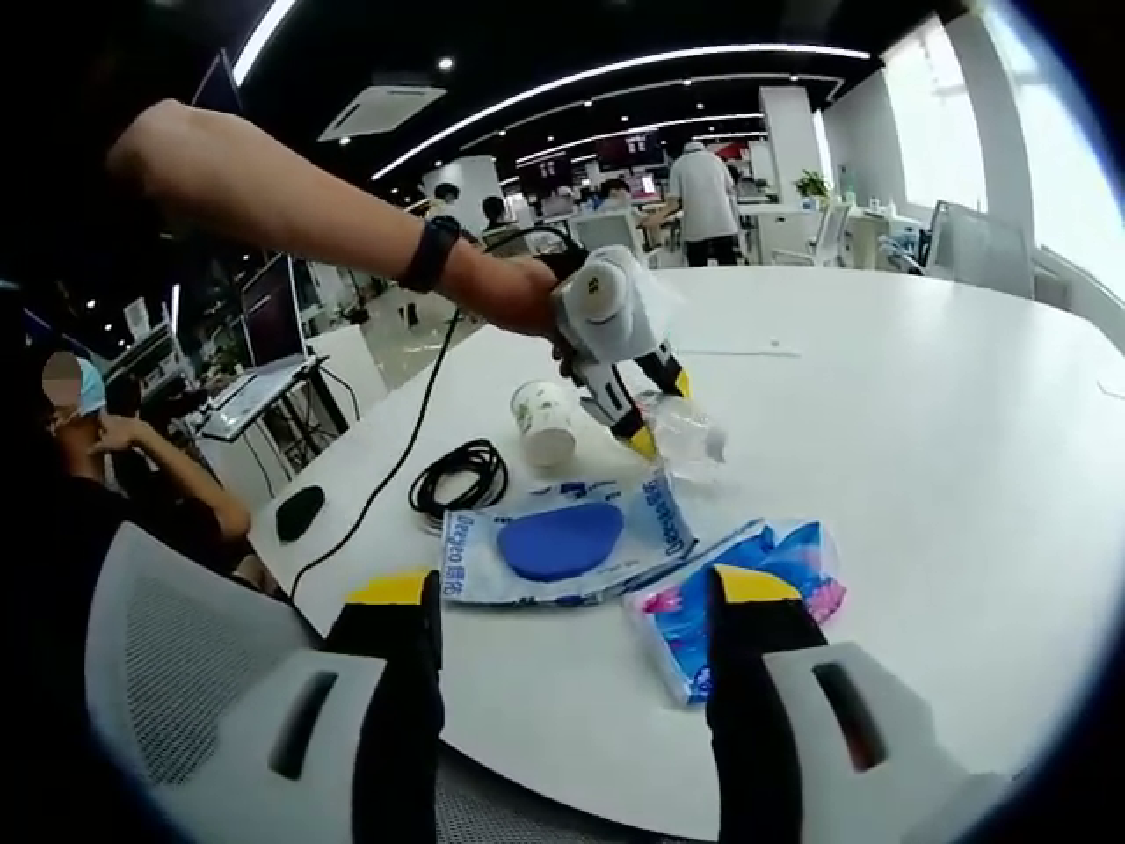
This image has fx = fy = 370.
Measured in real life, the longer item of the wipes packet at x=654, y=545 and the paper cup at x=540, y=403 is the wipes packet.
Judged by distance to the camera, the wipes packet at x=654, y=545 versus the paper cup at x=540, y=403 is closer.
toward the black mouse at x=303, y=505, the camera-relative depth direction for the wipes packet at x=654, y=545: farther
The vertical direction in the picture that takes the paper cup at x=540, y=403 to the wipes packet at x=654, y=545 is down.
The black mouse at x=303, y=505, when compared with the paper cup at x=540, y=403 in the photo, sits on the left.
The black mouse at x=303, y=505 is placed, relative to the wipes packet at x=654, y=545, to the left in this shot.
